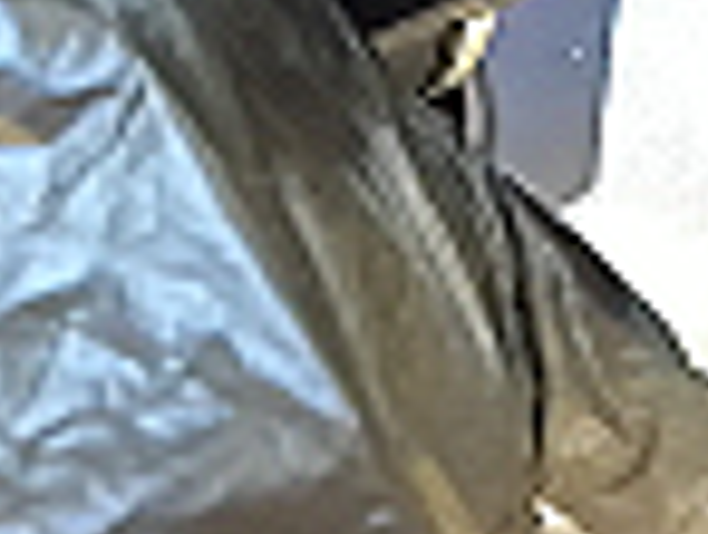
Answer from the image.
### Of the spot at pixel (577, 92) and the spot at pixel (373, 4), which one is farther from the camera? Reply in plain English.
That would be the spot at pixel (577, 92).

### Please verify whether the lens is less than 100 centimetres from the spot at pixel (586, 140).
yes

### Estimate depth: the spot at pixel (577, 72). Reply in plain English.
About 60.1 centimetres.

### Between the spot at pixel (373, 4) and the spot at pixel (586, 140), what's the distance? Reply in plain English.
roughly 38.7 centimetres

